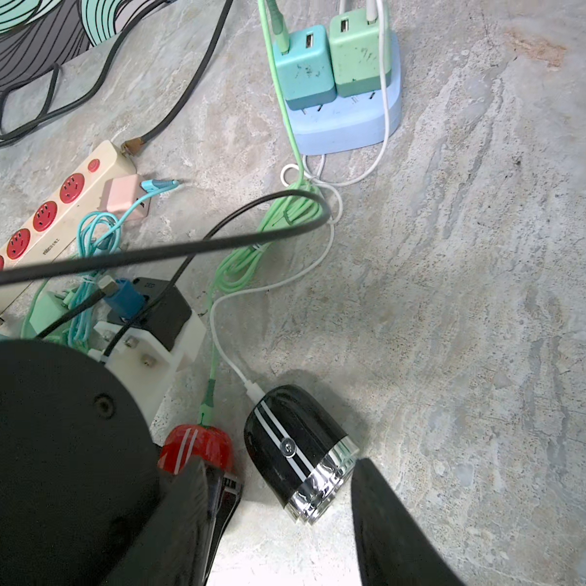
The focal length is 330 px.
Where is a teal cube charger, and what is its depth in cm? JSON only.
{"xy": [305, 72], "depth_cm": 25.3}
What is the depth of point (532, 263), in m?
0.217
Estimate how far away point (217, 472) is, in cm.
21.9
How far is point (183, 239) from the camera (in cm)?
33.2
